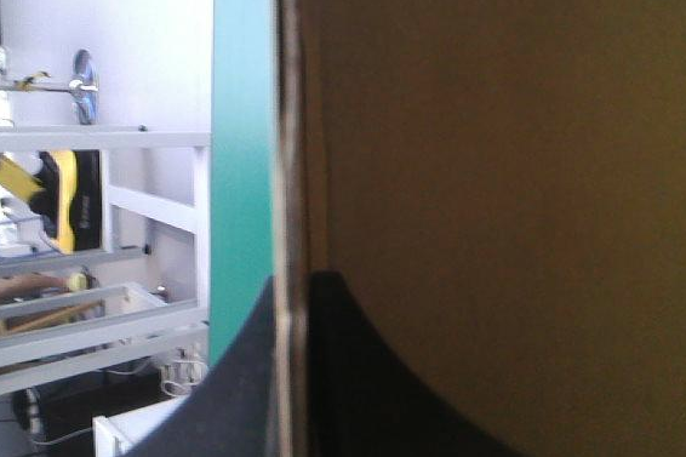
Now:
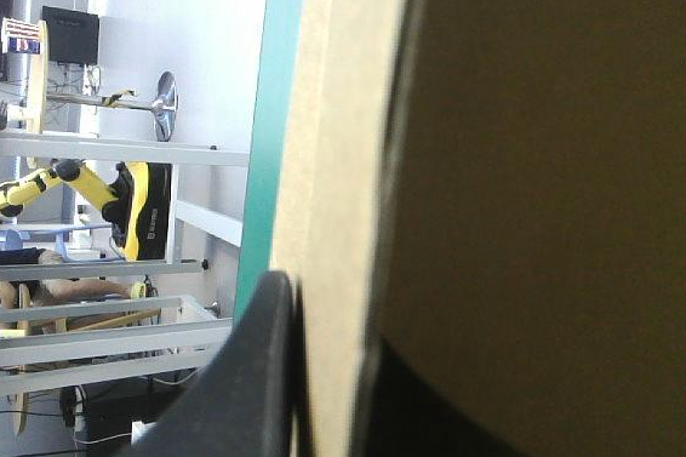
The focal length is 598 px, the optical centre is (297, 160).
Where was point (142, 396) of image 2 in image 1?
[97, 390]
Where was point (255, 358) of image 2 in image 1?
on the gripper
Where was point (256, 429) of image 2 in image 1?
on the gripper
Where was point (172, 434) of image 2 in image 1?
on the gripper
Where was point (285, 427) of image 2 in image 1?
on the gripper
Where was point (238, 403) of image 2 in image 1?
on the gripper
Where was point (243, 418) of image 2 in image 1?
on the gripper
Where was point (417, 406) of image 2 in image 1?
on the gripper
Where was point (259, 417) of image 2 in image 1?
on the gripper
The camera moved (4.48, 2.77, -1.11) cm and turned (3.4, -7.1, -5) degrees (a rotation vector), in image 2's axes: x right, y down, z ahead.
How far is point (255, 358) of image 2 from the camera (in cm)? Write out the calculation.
Same point in image 1: it moves with the camera, so can't triangulate
Depth by eye ~ 8.4 cm
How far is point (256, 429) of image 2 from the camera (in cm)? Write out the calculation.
Same point in image 1: it moves with the camera, so can't triangulate
Depth by eye ~ 6.7 cm
